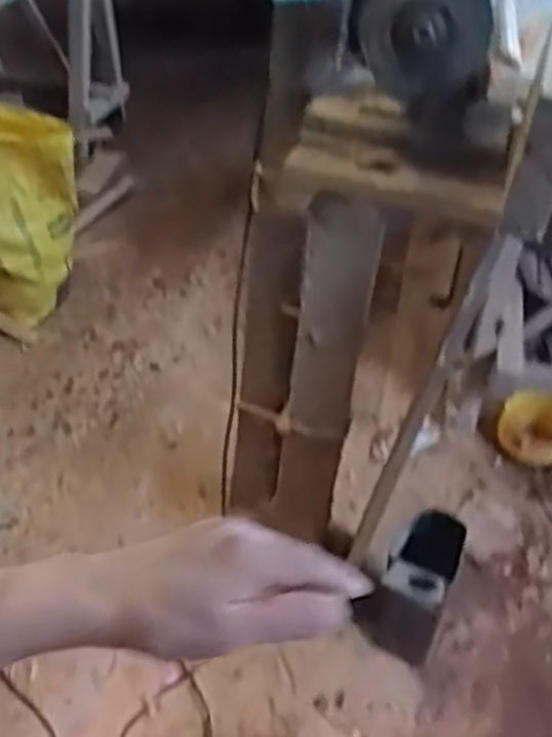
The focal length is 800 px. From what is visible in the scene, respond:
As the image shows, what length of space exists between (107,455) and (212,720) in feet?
1.986

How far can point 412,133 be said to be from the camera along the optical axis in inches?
39.74

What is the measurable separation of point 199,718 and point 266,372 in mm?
642

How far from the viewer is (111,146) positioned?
2.806 m

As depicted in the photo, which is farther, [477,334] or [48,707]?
[477,334]

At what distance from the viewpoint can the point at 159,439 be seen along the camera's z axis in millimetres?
1824

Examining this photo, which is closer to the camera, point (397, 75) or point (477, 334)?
point (397, 75)

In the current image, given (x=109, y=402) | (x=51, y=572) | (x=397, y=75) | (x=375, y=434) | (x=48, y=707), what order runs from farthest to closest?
(x=375, y=434)
(x=109, y=402)
(x=48, y=707)
(x=397, y=75)
(x=51, y=572)

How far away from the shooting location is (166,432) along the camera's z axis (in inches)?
72.05

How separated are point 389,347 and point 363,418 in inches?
16.45

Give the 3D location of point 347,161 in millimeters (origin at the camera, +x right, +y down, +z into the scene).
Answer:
(88, -259, 1006)

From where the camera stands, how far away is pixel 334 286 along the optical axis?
128.5 centimetres

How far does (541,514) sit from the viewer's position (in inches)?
73.78

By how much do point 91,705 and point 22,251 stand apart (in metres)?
1.075

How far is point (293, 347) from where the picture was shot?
137.0 cm

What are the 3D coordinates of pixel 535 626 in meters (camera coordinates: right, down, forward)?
(0.510, 0.511, 1.644)

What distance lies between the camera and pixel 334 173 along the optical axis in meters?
1.003

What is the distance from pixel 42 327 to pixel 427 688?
48.51 inches

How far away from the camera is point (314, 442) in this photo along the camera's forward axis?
1452 millimetres

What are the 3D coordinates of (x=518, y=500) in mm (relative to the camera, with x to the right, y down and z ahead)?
(558, 304, 1909)

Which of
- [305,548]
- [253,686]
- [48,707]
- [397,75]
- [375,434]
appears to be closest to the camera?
[305,548]

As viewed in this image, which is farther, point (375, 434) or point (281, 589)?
point (375, 434)

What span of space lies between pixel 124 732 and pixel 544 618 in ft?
2.814
